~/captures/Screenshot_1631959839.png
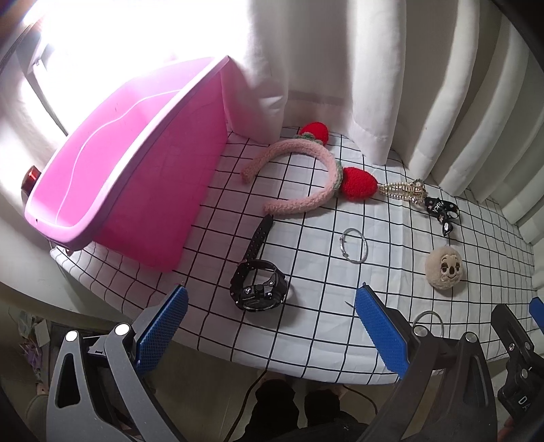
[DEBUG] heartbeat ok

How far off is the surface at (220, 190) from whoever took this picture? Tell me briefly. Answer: Looks like 347 mm.
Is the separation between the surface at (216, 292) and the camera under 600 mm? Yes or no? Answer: yes
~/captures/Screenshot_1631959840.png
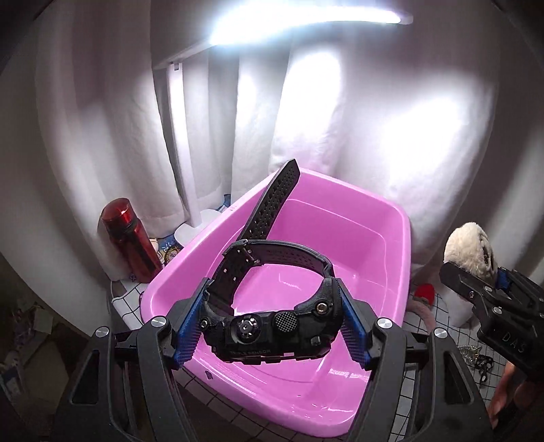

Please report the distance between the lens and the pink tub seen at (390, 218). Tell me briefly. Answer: Looks like 326 mm.
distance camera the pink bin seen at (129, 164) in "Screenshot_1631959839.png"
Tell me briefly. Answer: The pink bin seen at (129, 164) in "Screenshot_1631959839.png" sits about 133 mm away.
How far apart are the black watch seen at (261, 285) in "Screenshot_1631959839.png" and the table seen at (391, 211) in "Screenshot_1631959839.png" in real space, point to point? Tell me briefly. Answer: I'd say 252 mm.
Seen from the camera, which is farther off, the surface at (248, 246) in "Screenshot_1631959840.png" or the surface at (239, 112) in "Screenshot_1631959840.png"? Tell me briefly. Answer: The surface at (239, 112) in "Screenshot_1631959840.png" is deeper.
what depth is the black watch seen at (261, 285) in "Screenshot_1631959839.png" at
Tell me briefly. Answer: Somewhere near 221 mm.
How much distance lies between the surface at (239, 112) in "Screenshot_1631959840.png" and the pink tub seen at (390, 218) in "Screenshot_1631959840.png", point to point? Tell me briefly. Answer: About 353 mm.
